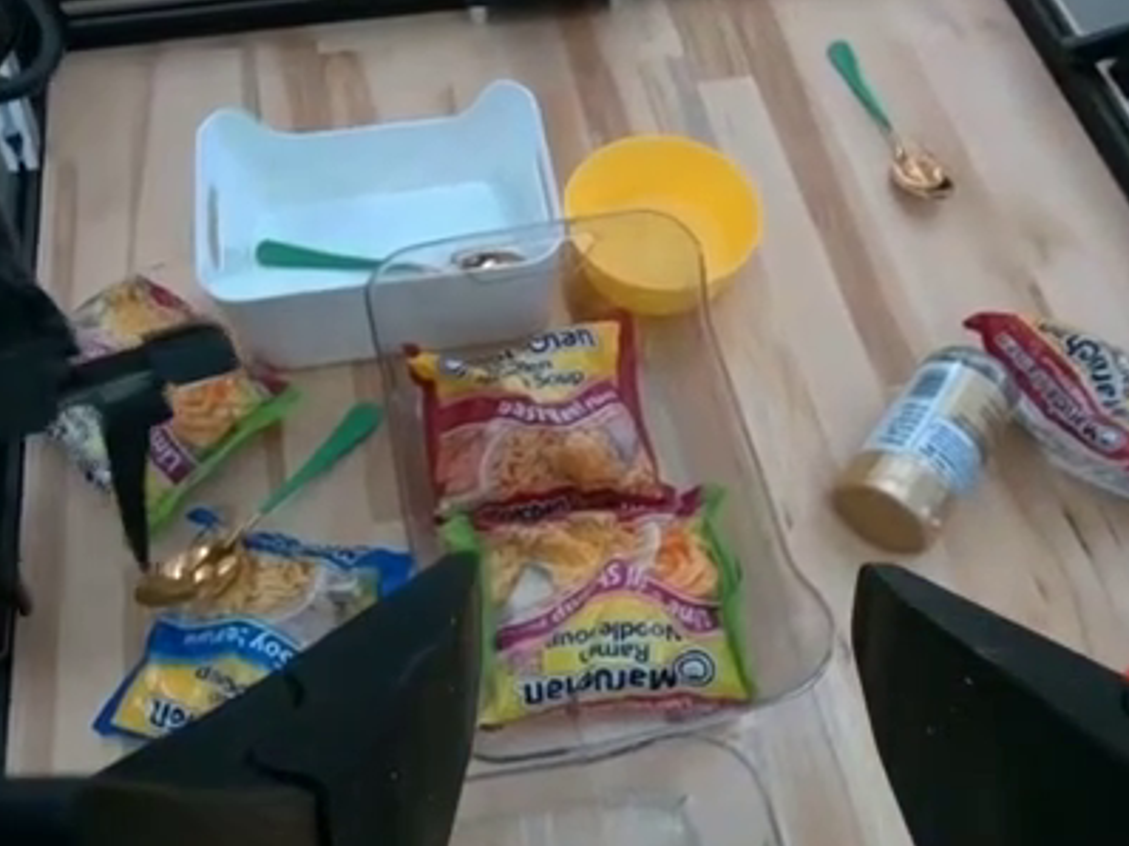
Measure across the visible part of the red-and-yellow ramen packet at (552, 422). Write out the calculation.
Real size ~ 11.4 cm
Endpoints: (426, 445), (638, 407)
Size in pixels = sqrt((638 - 426)**2 + (445 - 407)**2) = 215 px
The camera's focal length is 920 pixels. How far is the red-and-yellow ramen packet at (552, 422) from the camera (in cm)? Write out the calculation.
Distance = focal length * real size / size in pixels = 920 * 11.4 / 215 = 48.8 cm
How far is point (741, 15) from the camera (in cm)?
70.6
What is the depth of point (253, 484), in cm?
51.2
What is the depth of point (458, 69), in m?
0.665
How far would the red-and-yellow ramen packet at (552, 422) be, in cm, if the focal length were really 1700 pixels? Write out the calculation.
Distance = focal length * real size / size in pixels = 1700 * 11.4 / 215 = 90.1 cm
